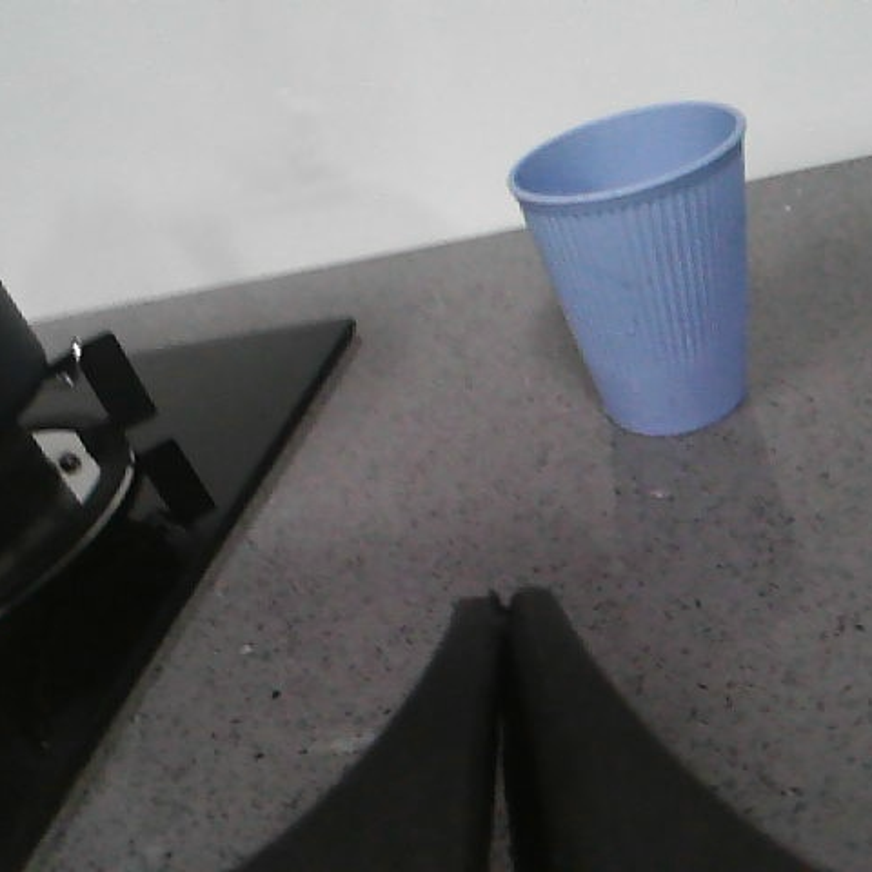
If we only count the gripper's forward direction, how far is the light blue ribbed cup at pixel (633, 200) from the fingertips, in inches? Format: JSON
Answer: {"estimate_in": 7.0}
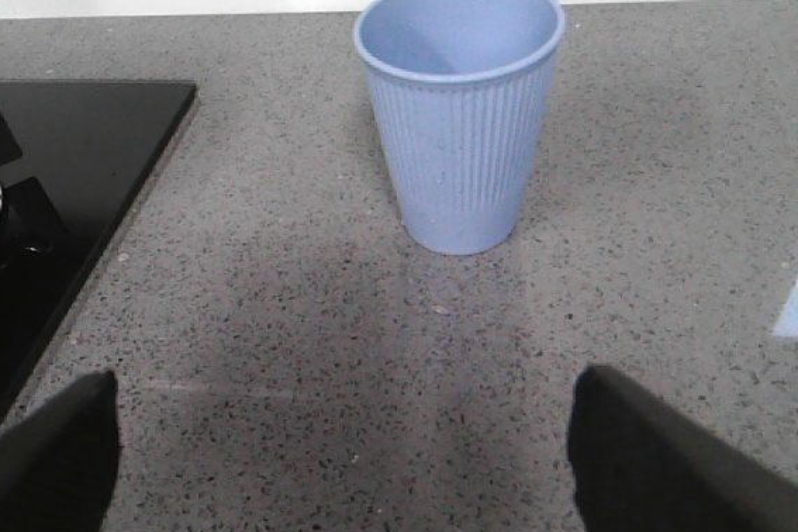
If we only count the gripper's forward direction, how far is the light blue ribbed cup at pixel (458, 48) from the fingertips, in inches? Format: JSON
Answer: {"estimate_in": 8.9}
